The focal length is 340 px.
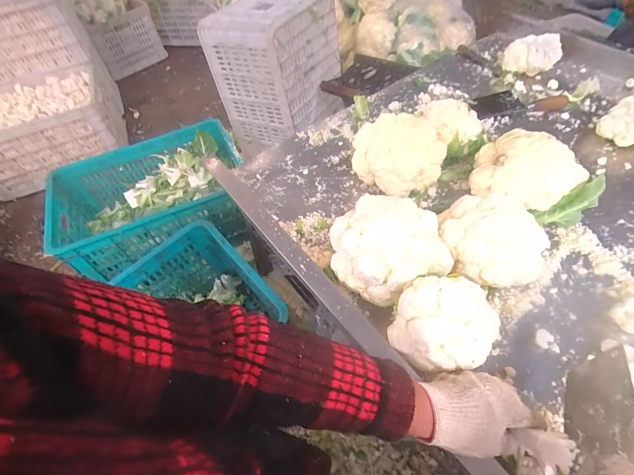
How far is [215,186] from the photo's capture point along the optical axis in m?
0.97

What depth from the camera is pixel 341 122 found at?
84.9 centimetres

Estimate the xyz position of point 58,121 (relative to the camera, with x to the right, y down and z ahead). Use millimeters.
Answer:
(-879, -395, 1140)

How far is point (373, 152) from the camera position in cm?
66.0

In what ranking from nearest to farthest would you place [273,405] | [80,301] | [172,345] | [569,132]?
[80,301], [172,345], [273,405], [569,132]

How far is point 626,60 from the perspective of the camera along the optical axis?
85.0 cm

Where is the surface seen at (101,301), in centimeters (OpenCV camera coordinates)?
(-13.9, 4.1, 21.6)

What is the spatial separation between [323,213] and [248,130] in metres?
0.65

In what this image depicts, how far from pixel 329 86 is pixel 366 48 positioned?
34.7cm

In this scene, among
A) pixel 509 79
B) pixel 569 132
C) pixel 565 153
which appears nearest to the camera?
pixel 565 153

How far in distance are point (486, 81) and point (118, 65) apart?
1701mm

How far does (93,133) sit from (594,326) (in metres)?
1.54

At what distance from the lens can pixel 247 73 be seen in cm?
100.8

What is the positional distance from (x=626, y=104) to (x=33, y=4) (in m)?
1.86

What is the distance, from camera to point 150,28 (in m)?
1.75

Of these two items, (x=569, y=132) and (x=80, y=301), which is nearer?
(x=80, y=301)

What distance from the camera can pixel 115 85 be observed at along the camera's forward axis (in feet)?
5.46

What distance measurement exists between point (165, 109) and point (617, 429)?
1737 millimetres

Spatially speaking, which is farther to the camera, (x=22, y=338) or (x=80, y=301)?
(x=80, y=301)

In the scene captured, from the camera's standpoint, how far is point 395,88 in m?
0.89

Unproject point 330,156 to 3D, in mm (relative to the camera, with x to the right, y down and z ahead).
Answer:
(31, -188, 779)

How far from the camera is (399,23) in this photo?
122.0cm

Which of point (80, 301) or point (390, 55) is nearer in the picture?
point (80, 301)
